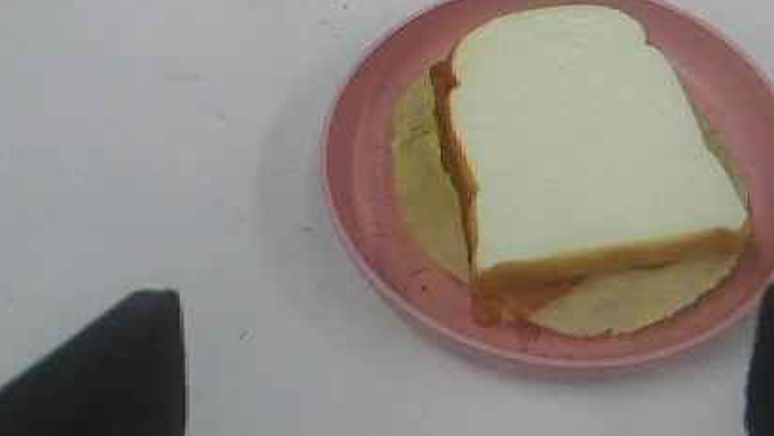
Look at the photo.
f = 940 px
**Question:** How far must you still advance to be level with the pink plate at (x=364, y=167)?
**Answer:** ~29.4 cm

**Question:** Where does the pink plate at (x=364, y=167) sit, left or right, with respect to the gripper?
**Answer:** left

